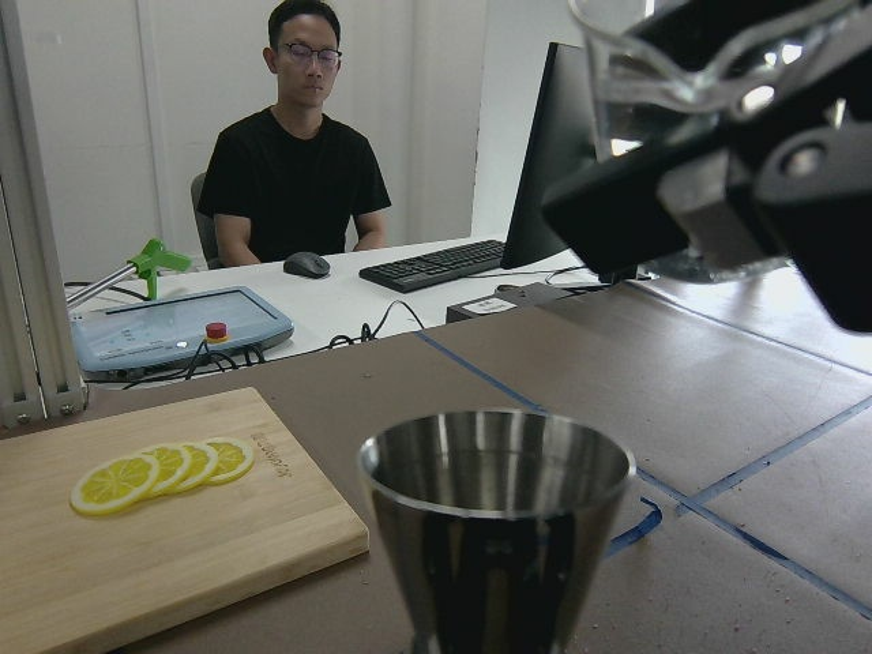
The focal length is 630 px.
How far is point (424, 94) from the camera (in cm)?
245.9
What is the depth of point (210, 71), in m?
2.328
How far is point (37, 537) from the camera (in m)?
0.399
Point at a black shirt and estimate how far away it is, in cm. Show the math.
Location: (297, 187)
Endpoints: (227, 129), (347, 226)
Apparent size = √((347 − 227)² + (226 − 129)²) = 154 px
Physical size ≈ 40.1 cm
Distance = focal length × physical size / apparent size = 630 × 40.1 / 154 = 164.0 cm
